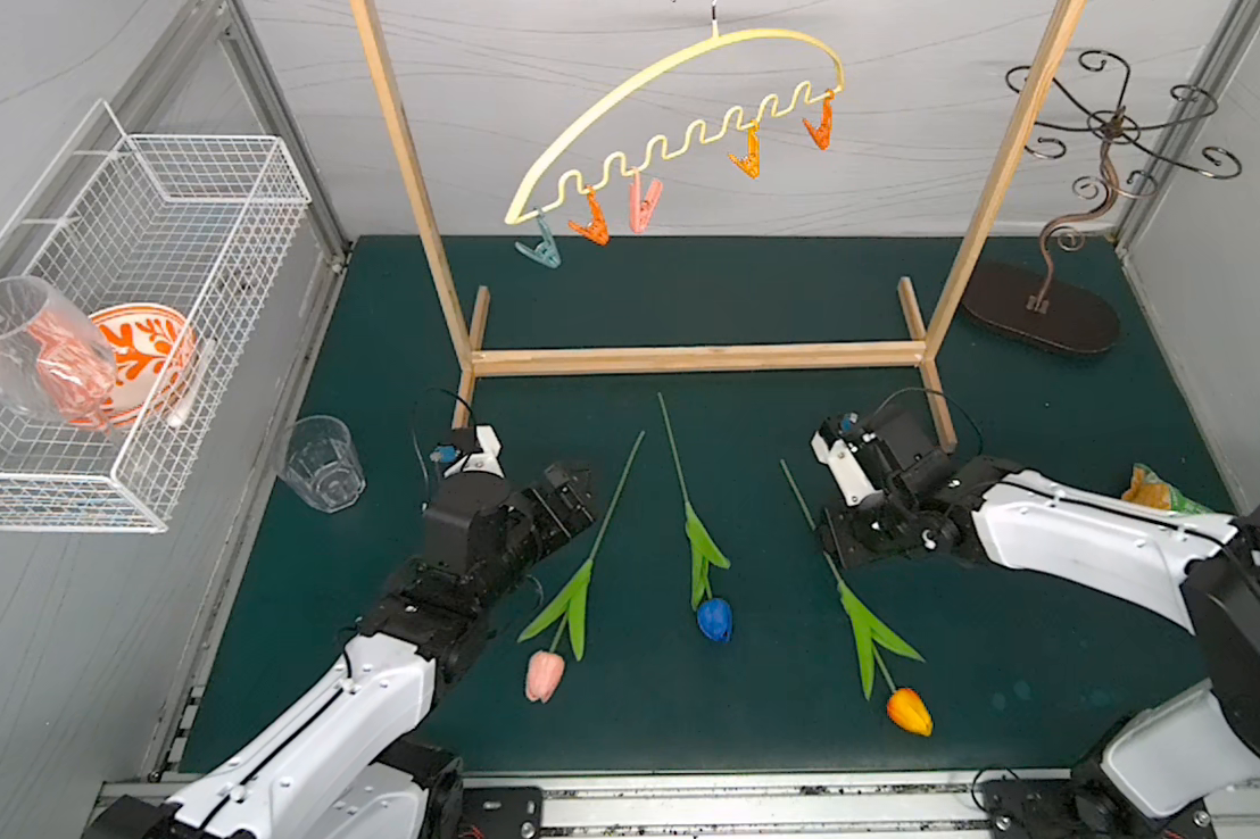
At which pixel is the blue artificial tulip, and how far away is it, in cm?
(715, 620), 85.3 cm
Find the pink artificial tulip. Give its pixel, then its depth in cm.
(545, 671), 81.7 cm
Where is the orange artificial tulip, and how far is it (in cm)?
(906, 711), 79.6 cm
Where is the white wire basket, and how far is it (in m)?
(215, 206), 0.829 m
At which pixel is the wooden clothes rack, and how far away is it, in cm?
(478, 357), 106.1 cm
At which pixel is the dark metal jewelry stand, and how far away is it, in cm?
(1013, 300), 114.5 cm
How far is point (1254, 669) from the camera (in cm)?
45.2
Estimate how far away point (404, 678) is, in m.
0.575
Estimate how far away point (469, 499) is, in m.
0.662
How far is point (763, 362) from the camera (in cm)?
108.3
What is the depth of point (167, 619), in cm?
87.8
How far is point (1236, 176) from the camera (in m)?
0.851
